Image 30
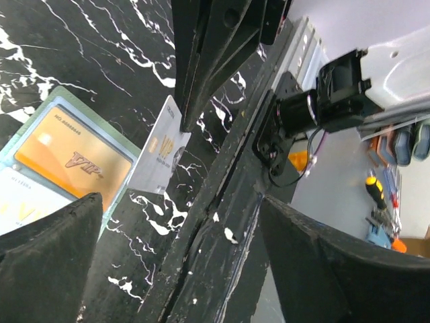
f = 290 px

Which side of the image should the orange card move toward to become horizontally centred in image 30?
right

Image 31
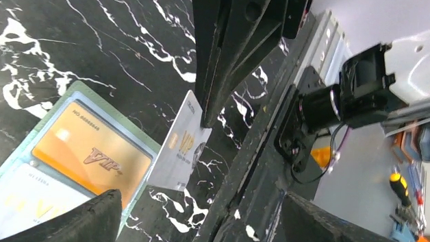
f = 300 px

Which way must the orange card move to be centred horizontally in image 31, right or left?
right

